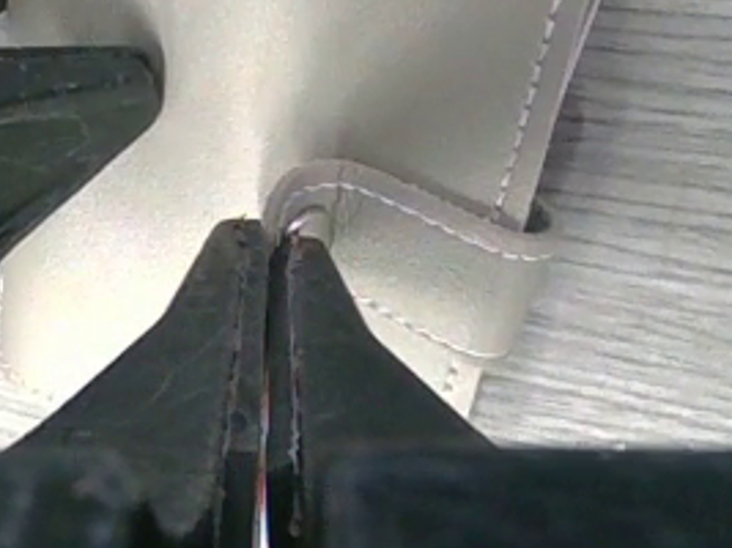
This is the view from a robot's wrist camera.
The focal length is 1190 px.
Input: Which is closer to the camera if you compare the surface at (135,193) and the surface at (253,23)?
Output: the surface at (253,23)
Input: Can you tell how far the surface at (228,486) is from the camera?
Output: 0.074 m
Input: Depth to the surface at (538,78), please.
Output: 0.140 m
Input: Would you say the surface at (250,297) sits under 0.15 m away from the camera?
Output: yes
Input: Please give distance of the surface at (228,486) from the surface at (549,253).
Output: 0.092 m
Input: Please determine how far apart the surface at (541,187) and the surface at (538,78) are.
Output: 0.026 m
